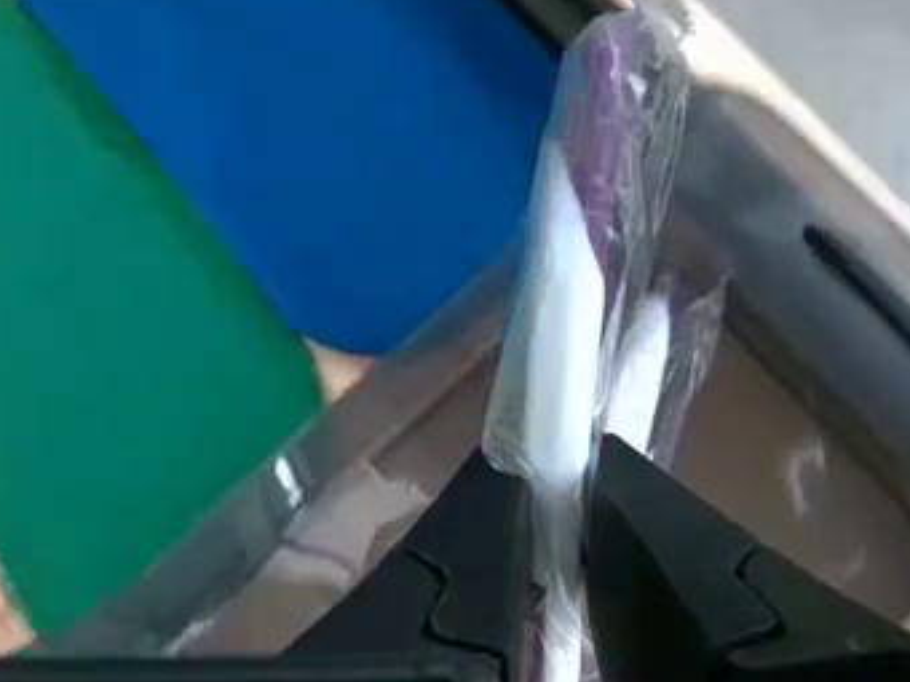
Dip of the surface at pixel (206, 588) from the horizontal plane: 4 degrees
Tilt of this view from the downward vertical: 11 degrees
